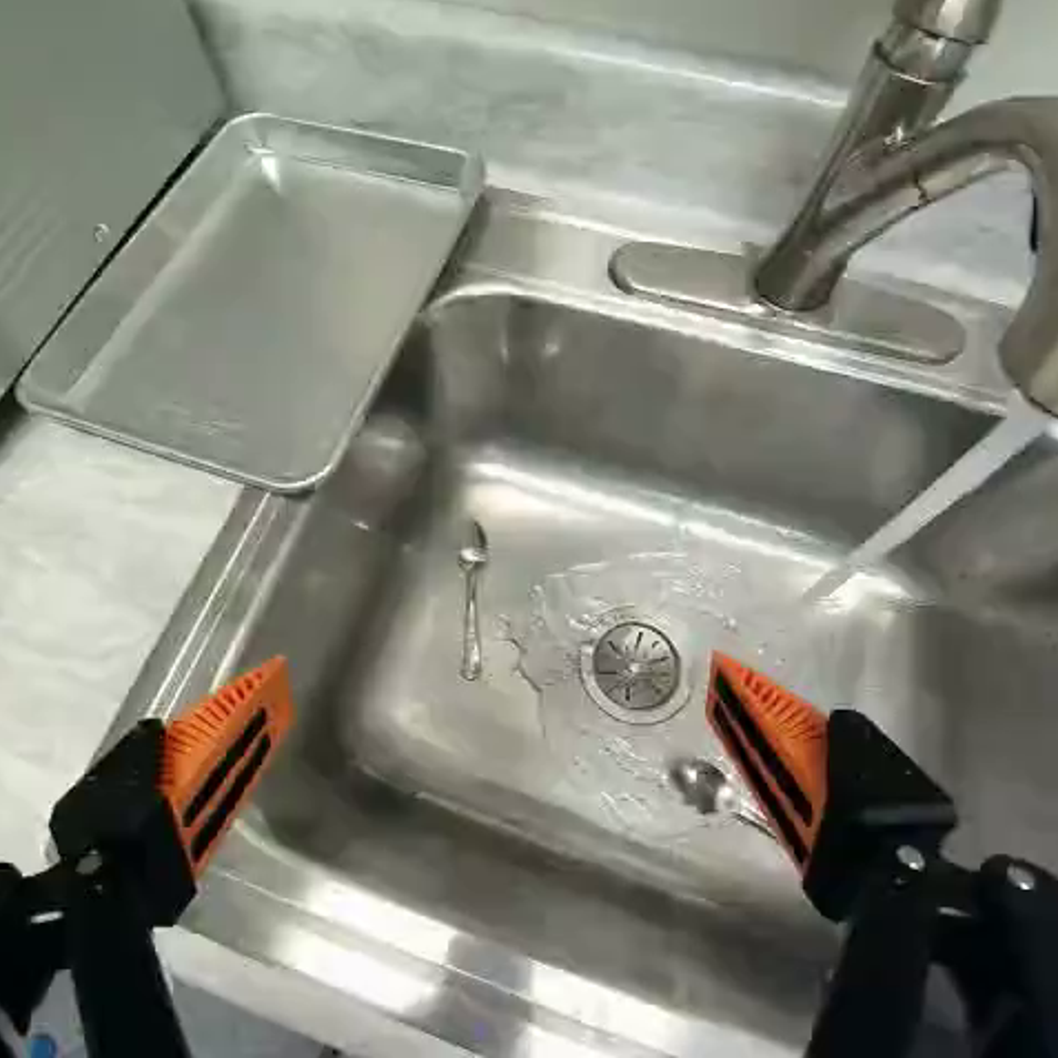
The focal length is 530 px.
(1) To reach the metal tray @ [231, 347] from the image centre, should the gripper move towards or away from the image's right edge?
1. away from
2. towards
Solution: 1. away from
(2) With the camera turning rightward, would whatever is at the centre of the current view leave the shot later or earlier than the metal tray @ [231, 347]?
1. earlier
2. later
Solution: 2. later
